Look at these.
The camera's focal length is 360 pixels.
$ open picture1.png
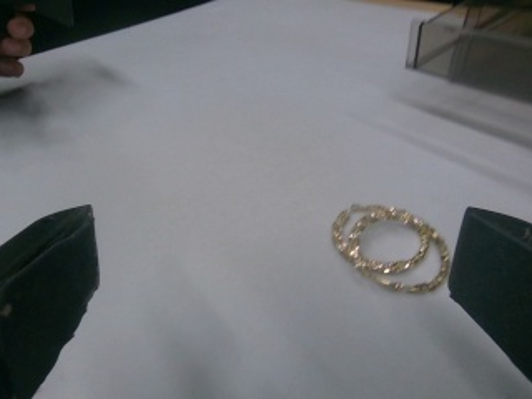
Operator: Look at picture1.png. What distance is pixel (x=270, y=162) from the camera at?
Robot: 238 millimetres
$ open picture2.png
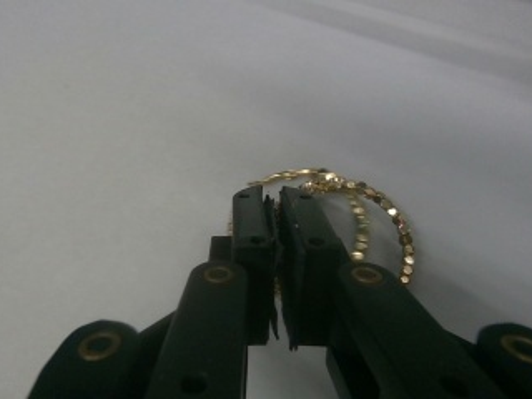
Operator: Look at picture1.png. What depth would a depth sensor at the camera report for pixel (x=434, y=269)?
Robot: 167 millimetres
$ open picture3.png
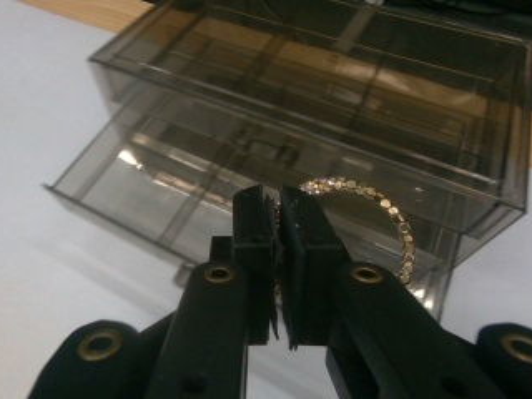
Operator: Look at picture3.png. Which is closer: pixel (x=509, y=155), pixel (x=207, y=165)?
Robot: pixel (x=509, y=155)
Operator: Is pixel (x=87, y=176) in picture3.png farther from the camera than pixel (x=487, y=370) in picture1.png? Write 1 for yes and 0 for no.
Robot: 1
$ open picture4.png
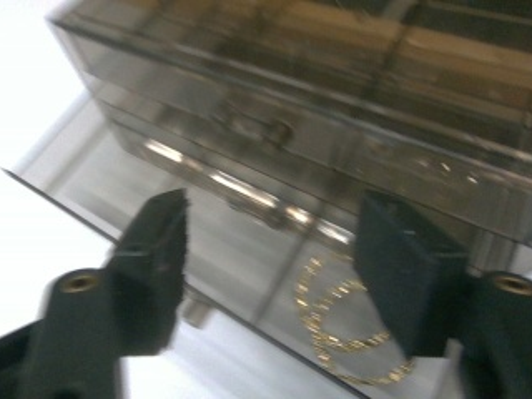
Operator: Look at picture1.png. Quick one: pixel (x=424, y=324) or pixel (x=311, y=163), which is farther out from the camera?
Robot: pixel (x=311, y=163)
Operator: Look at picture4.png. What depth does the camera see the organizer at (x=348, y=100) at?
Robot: 136 millimetres
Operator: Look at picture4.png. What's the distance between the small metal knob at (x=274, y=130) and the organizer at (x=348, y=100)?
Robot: 30 millimetres
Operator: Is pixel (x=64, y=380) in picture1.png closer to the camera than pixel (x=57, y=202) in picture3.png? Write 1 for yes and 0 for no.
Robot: 1
